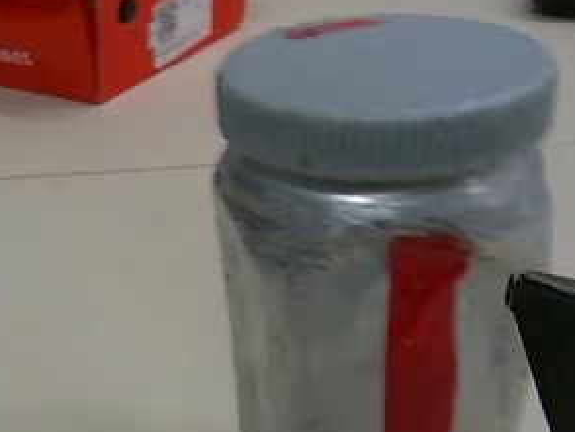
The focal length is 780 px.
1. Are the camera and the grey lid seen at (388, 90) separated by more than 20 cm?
No.
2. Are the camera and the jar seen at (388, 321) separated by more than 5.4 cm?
Yes.
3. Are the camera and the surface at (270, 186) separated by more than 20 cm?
No.
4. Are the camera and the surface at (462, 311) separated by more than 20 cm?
No.
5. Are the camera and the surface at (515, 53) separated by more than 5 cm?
Yes.
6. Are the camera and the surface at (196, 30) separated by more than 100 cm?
No.
